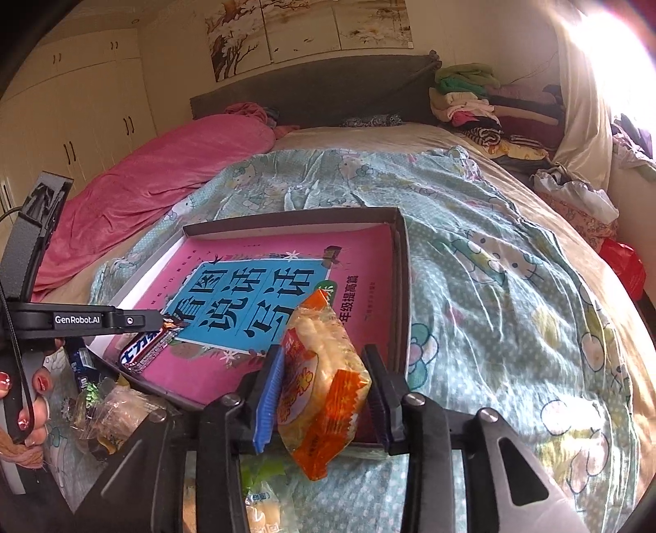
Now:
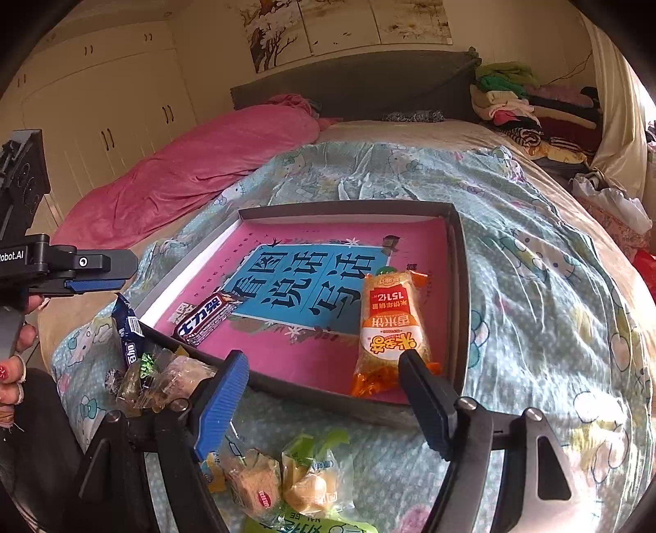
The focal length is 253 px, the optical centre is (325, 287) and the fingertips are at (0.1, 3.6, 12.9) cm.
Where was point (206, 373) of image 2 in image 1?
[141, 404]
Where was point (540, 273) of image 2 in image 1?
[497, 276]
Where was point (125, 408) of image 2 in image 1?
[76, 438]
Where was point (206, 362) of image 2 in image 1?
[143, 391]
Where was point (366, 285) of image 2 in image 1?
[303, 302]
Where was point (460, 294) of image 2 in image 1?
[403, 306]
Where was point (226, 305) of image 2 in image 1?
[165, 330]
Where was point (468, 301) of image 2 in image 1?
[409, 313]
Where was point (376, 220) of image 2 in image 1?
[318, 230]
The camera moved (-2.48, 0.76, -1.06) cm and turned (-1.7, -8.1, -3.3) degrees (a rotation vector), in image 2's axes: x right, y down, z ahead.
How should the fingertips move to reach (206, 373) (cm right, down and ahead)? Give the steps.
Match in image 1: (141, 404)
Lens distortion: too large to triangulate
Depth ≈ 13.4 cm
Right of the camera ≈ -7.2 cm
Down from the camera ≈ 5.2 cm
Offset = (right, down, depth) - fingertips = (-7.2, 5.2, 13.4) - (0.1, 3.6, 12.9) = (-7.3, 1.6, 0.5) cm
If I closed now, would that point be between the fingertips? no
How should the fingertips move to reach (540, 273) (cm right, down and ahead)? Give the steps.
Match in image 1: (497, 276)
Lens distortion: too large to triangulate
Depth ≈ 17.1 cm
Right of the camera ≈ 20.2 cm
Down from the camera ≈ -1.3 cm
Offset = (right, down, depth) - fingertips = (20.2, -1.3, 17.1) - (0.1, 3.6, 12.9) = (20.1, -4.9, 4.2) cm
If I closed now, would that point be between the fingertips? no
